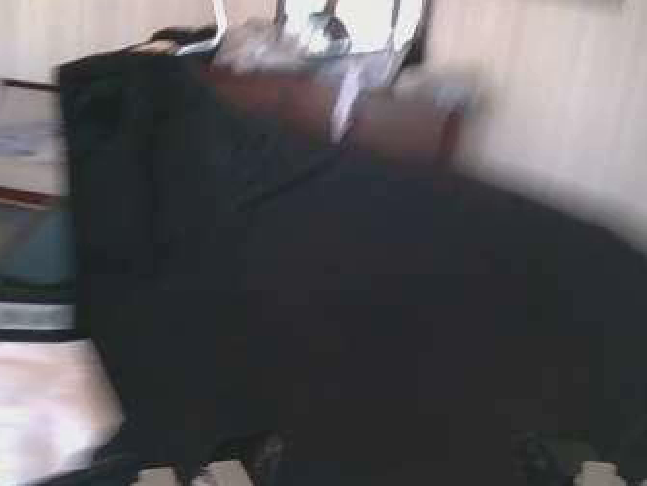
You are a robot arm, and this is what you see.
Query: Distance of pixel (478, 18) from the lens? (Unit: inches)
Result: 138 inches.
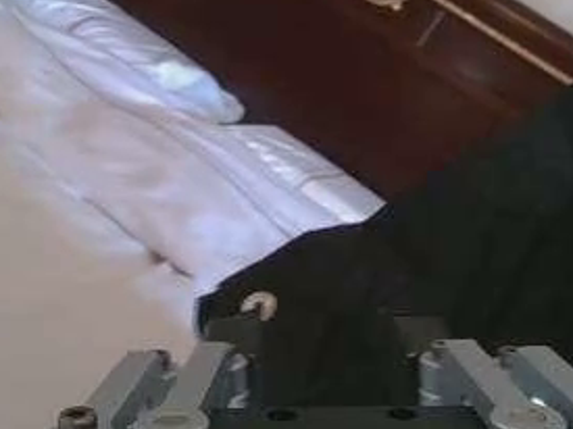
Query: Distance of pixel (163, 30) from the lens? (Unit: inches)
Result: 79 inches.
